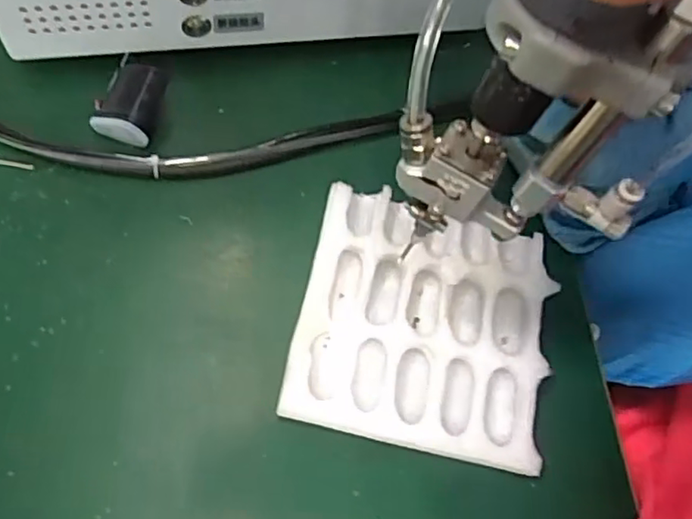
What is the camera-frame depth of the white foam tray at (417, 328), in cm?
32.1
